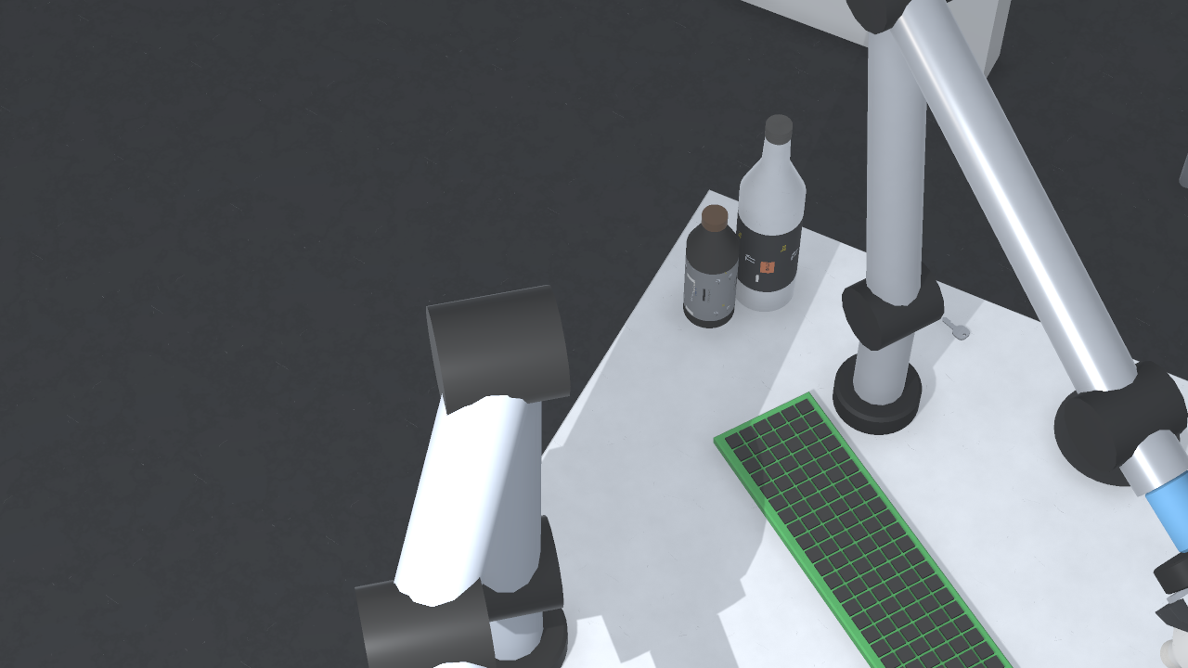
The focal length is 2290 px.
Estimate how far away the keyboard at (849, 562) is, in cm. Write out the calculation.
True size ≈ 13.1 cm
Edge pixels: (815, 588), (905, 521)
Size in pixels = √((905 − 815)² + (588 − 521)²) = 112 px
Distance = focal length × true size / size in pixels = 2290 × 13.1 / 112 = 267.8 cm
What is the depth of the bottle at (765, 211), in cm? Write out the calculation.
True size ≈ 7.4 cm
Edge pixels: (738, 209), (803, 216)
Size in pixels = √((803 − 738)² + (216 − 209)²) = 65 px
Distance = focal length × true size / size in pixels = 2290 × 7.4 / 65 = 260.7 cm
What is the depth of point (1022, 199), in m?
2.13
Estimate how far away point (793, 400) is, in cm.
265.5
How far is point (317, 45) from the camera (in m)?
4.02
